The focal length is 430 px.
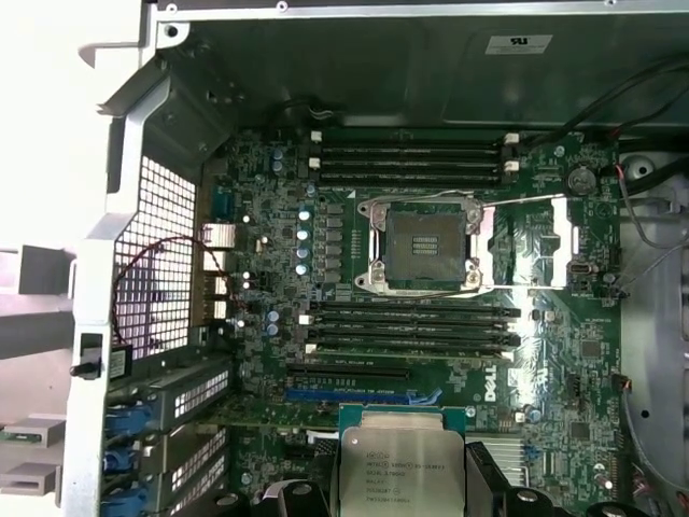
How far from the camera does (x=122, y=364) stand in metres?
0.193

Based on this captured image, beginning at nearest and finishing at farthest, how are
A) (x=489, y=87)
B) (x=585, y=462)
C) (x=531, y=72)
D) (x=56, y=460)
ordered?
(x=531, y=72), (x=489, y=87), (x=585, y=462), (x=56, y=460)

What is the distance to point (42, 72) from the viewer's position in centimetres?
37.4

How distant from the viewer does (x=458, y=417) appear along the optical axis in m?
0.155

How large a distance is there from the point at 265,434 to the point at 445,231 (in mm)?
204

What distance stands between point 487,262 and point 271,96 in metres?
0.187

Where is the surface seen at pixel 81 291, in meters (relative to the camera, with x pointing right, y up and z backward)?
(-0.113, -0.012, -0.181)

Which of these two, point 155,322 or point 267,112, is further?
point 267,112

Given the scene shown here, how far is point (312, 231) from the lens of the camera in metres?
0.325

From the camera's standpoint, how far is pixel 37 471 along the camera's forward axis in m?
0.329

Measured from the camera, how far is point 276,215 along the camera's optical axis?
32.9cm

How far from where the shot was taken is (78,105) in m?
0.370

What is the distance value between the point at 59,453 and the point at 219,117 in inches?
11.76

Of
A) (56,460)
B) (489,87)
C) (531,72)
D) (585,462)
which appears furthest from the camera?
(56,460)

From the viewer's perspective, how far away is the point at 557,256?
267mm

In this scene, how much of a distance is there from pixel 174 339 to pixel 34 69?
296 millimetres

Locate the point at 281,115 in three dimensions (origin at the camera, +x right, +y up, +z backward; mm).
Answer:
(-47, 108, -311)

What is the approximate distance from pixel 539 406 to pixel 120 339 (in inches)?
10.96

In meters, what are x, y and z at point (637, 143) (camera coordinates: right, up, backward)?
(0.227, 0.093, -0.326)

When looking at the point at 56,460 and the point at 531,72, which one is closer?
the point at 531,72

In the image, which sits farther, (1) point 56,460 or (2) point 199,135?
(1) point 56,460

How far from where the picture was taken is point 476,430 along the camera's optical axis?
308 millimetres

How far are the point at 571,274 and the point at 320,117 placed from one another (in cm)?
21.7
